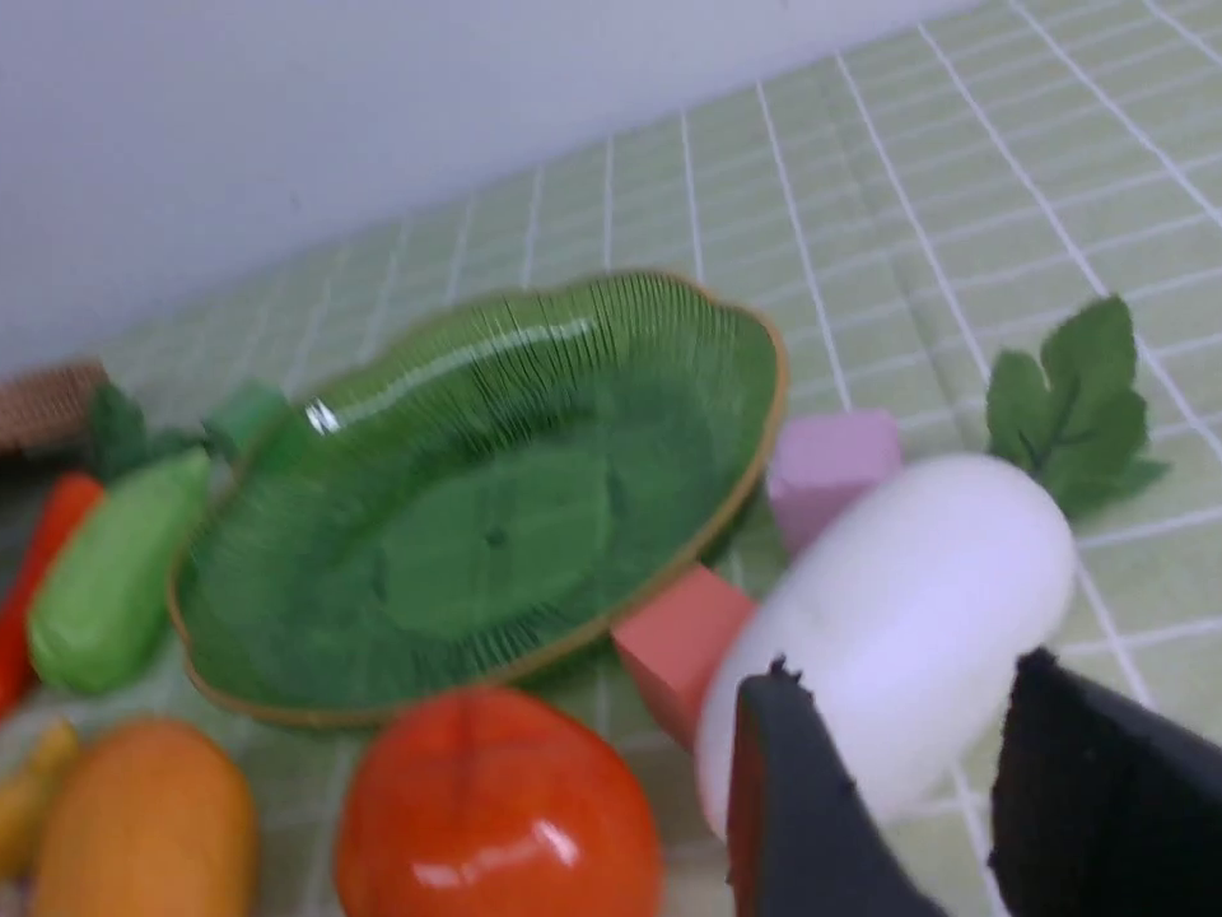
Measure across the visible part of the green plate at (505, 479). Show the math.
True size ~ 24.2 cm
Edges: (193, 676), (768, 324)
Size in pixels = sqrt((768 - 193)**2 + (676 - 324)**2) = 674 px
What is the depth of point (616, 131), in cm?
74.8
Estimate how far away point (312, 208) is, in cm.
80.5
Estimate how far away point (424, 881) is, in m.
0.271
